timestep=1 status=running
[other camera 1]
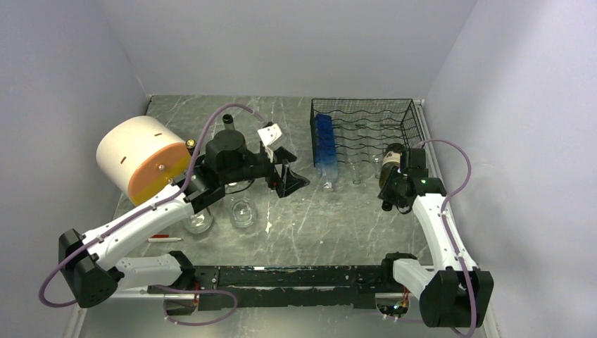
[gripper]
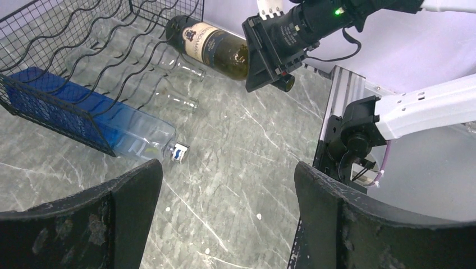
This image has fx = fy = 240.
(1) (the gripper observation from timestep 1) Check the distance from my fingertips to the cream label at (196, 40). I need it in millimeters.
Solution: 369
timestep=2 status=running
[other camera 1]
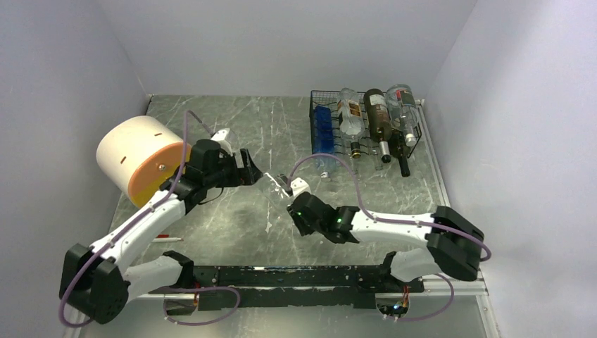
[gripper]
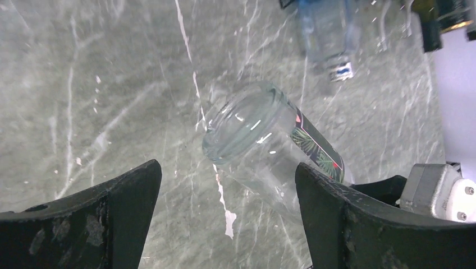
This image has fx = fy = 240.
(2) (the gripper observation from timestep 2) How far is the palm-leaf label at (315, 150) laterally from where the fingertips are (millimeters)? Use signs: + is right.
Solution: 74
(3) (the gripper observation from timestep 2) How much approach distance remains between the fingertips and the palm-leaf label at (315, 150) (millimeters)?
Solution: 44
